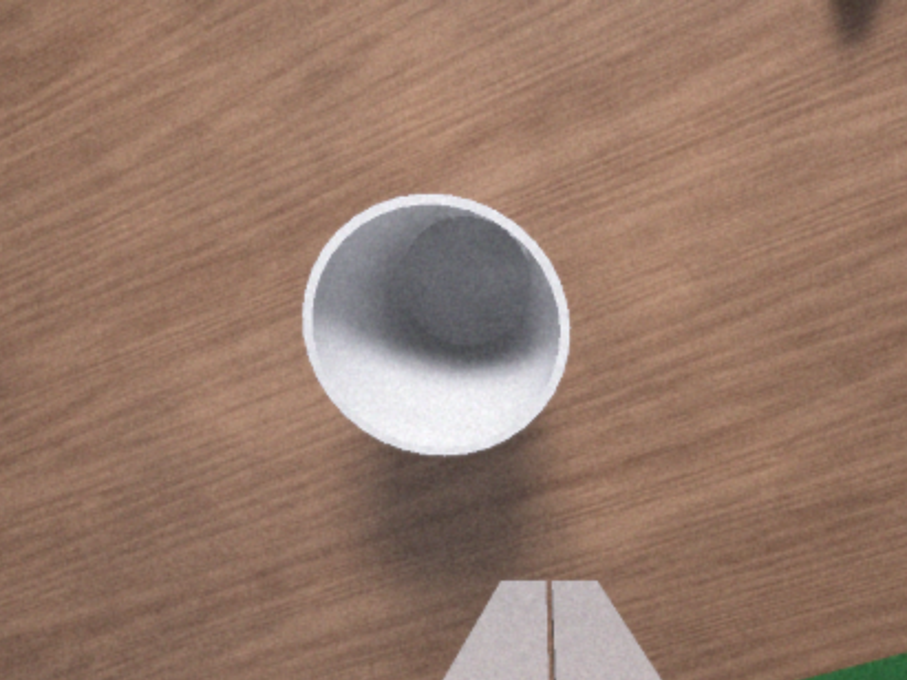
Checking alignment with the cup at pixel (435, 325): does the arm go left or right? left
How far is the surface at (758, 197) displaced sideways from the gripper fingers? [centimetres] 8.6 to the right
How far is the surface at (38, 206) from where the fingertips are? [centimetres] 30.7
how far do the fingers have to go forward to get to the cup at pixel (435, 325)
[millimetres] 202
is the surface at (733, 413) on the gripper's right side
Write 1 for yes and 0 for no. 1
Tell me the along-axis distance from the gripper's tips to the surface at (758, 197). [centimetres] 20.0
